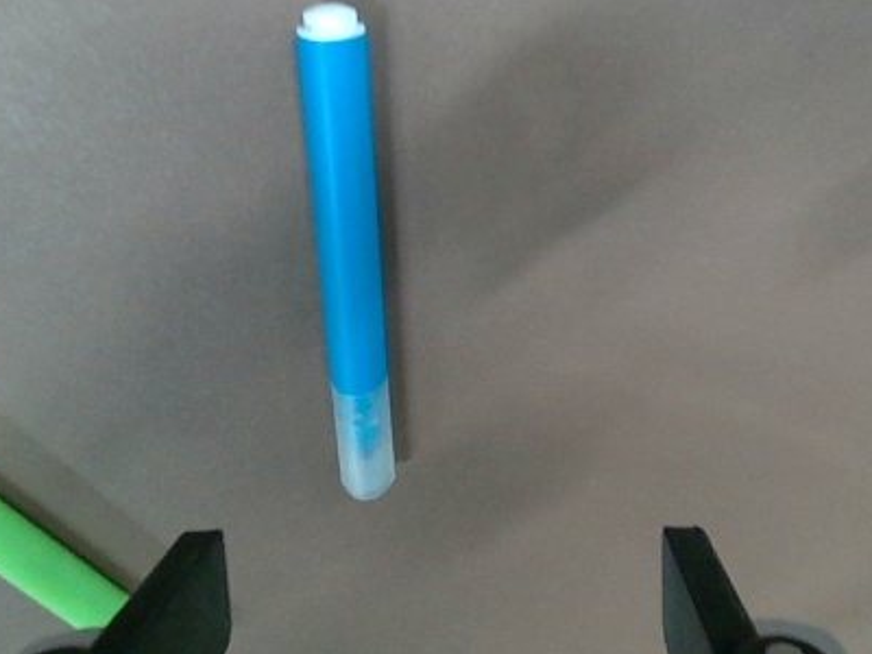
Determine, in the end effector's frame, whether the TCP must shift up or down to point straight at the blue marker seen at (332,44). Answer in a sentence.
To aim directly at the blue marker seen at (332,44), the end effector must shift, in its own frame, up.

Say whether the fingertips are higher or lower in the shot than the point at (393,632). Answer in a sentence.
The fingertips are higher in the shot.

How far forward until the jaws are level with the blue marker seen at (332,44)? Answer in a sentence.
Moving straight along its axis, the tool tip reaches the level of the blue marker seen at (332,44) after 29 mm.

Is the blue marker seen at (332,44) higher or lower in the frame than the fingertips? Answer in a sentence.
In the frame, the blue marker seen at (332,44) appears higher than the fingertips.

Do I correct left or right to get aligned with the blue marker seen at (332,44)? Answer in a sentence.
Horizontally, the blue marker seen at (332,44) is offset from the gripper to the left.

